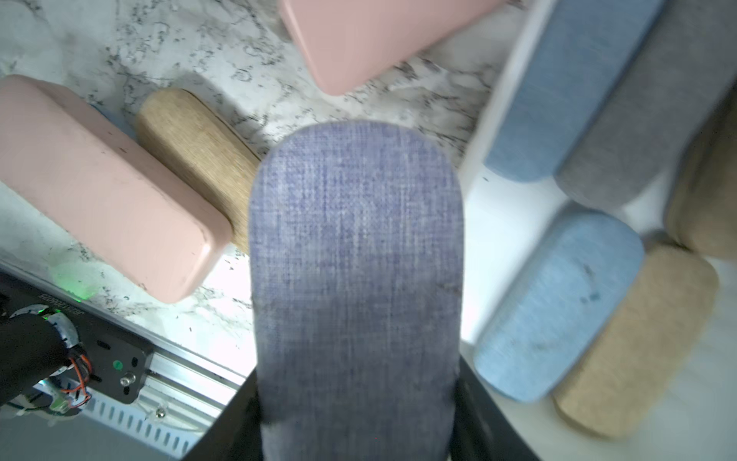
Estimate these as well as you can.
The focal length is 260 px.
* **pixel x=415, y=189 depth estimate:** 6.1 centimetres
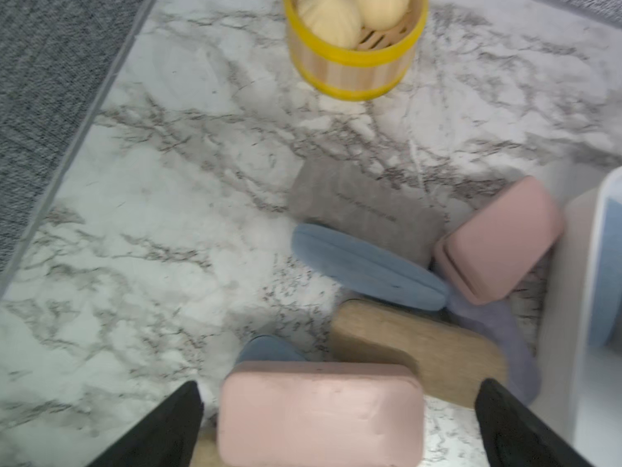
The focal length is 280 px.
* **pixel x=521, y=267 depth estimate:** 23.9 centimetres
